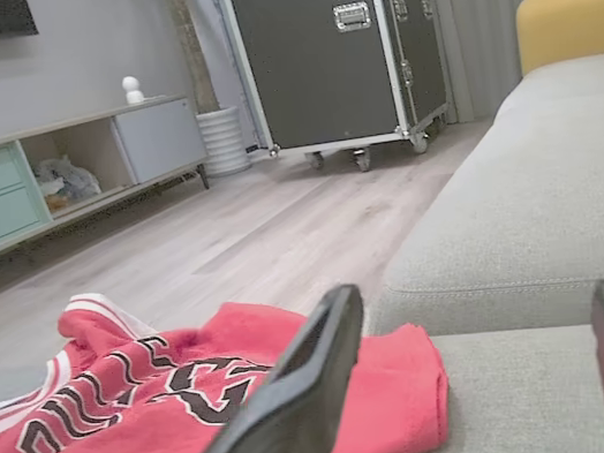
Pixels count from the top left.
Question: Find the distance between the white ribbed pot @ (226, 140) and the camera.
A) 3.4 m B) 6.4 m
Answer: A

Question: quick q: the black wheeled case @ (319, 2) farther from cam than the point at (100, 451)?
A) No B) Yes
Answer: B

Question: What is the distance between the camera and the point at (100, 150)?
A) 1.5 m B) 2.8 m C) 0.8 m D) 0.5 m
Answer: B

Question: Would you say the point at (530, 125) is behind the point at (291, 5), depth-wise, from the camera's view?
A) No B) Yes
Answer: A

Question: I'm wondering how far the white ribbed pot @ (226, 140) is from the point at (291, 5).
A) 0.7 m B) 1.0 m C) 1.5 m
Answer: B

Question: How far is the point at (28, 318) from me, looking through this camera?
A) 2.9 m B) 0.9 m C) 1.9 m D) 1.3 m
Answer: C

